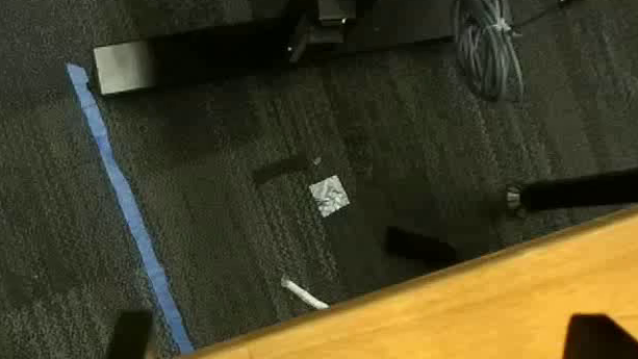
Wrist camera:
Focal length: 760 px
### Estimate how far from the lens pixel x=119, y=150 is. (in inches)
About 45.0 inches

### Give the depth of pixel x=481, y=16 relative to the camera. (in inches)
About 34.7 inches

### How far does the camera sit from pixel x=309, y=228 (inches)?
About 46.9 inches

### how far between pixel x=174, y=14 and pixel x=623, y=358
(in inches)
About 43.5 inches

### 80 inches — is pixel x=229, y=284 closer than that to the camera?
Yes

